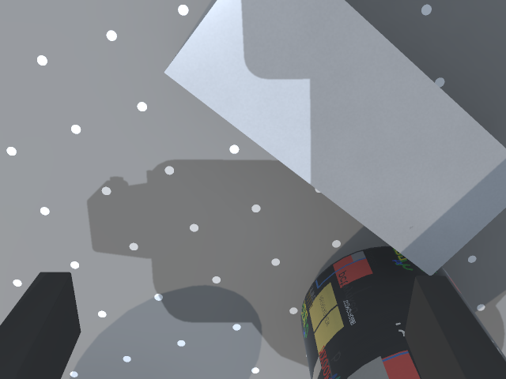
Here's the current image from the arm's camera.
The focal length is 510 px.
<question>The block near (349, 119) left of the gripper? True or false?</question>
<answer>false</answer>
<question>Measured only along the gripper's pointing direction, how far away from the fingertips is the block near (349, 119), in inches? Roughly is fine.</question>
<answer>Looks like 2 inches.</answer>
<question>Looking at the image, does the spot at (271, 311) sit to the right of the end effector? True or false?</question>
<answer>true</answer>
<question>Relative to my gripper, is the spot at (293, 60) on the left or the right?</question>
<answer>My answer: right.</answer>
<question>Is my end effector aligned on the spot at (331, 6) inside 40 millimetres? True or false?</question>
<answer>false</answer>
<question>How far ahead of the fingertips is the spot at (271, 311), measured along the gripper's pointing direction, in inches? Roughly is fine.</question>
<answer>3 inches in the pointing direction.</answer>
